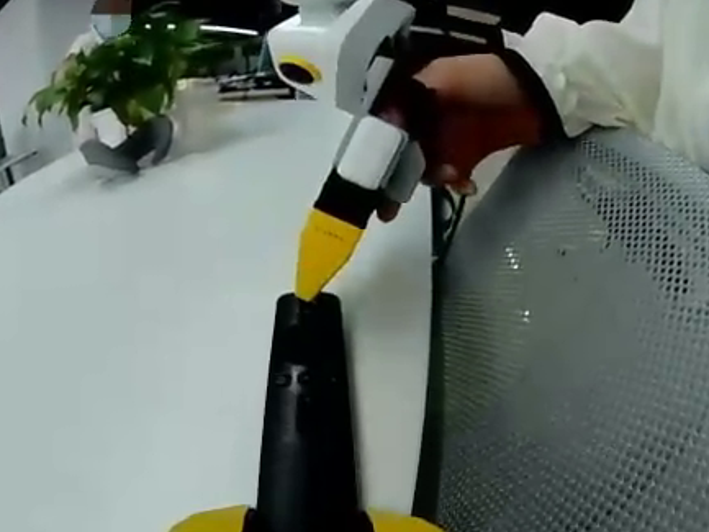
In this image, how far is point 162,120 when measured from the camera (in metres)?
0.516

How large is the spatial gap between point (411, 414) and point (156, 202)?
37.3 centimetres

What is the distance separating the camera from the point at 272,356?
0.152 meters

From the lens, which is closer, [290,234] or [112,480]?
[112,480]

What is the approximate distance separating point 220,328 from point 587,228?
0.689 feet

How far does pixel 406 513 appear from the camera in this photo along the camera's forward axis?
110 millimetres

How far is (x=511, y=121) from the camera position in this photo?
177 millimetres

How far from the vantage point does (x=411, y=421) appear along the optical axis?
0.486ft

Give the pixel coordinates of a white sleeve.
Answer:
(623,54)

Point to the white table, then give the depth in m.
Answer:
(67, 390), 0.139 m

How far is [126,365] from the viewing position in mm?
161

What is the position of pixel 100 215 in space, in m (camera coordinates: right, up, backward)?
(-0.310, 0.080, -0.346)

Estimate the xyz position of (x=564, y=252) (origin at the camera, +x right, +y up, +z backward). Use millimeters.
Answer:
(106, 12, -153)

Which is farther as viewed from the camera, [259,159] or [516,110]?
[259,159]

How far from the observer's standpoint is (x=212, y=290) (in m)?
0.224

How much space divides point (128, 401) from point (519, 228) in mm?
240

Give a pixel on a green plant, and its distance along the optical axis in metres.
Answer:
(123, 81), 0.458 metres

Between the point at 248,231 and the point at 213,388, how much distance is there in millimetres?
172

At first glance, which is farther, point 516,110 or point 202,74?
point 202,74

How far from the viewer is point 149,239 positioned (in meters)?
0.287
